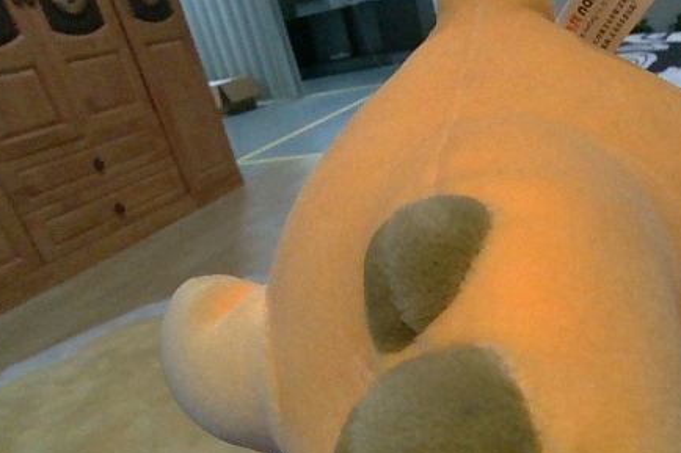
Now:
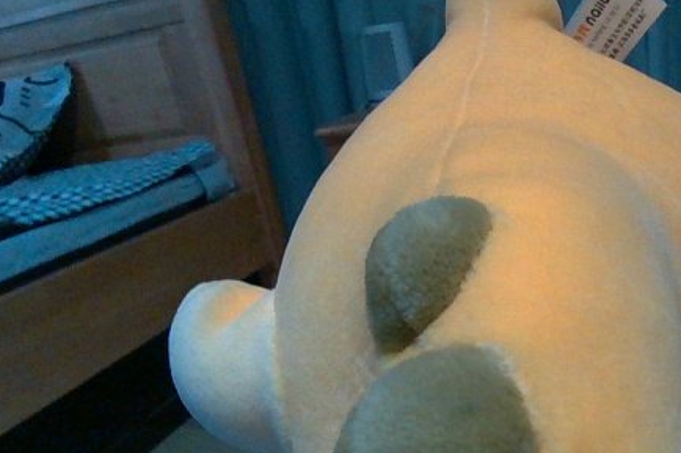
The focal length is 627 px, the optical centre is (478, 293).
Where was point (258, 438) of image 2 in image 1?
on the gripper
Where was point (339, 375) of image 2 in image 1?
moved
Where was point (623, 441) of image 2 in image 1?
on the gripper
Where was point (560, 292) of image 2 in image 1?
moved
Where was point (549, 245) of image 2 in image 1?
moved
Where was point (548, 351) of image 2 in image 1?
moved
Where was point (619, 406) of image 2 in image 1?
on the gripper
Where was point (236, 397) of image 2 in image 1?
moved
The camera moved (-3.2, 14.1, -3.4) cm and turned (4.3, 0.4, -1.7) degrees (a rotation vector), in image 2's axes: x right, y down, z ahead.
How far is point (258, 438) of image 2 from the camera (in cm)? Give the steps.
In image 1: it moves with the camera, so can't triangulate
Depth: about 14.2 cm
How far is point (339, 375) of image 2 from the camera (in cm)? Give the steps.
In image 1: it moved, so can't triangulate
Depth: about 11.2 cm
